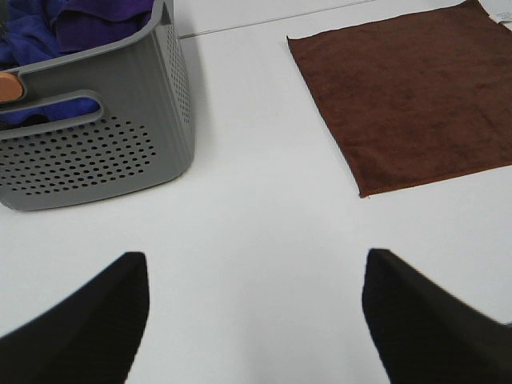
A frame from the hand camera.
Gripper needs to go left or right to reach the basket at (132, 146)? left
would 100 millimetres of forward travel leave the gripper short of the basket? yes
